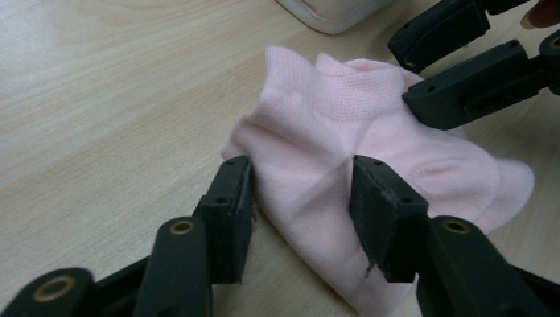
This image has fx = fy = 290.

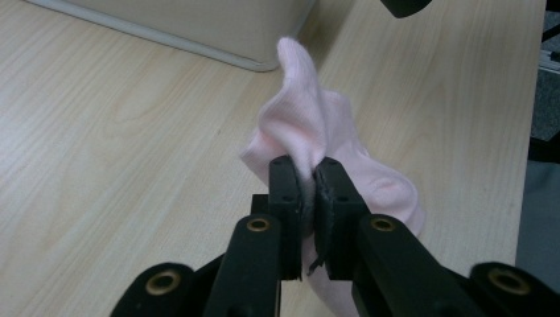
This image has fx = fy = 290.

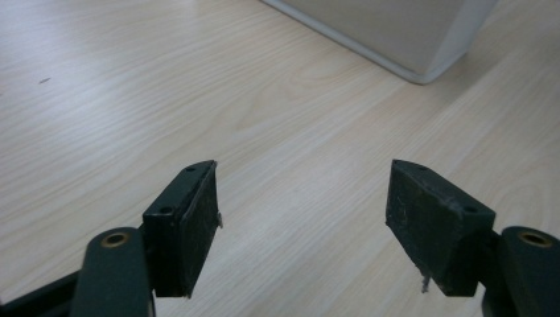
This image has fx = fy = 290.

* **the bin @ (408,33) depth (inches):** 9.8
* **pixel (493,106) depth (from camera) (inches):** 10.3
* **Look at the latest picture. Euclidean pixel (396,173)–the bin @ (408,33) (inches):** 8.2
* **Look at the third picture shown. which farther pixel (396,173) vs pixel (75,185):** pixel (75,185)
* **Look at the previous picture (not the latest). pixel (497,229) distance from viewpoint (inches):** 6.5
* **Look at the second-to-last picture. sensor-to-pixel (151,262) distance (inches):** 6.4
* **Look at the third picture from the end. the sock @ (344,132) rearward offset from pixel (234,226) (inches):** 1.0
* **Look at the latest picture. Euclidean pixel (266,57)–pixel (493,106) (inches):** 8.6
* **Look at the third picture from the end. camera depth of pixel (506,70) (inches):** 4.0
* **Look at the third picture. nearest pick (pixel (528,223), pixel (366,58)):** pixel (528,223)
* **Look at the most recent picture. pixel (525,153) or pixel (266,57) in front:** pixel (525,153)
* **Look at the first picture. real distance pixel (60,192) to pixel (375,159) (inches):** 4.3
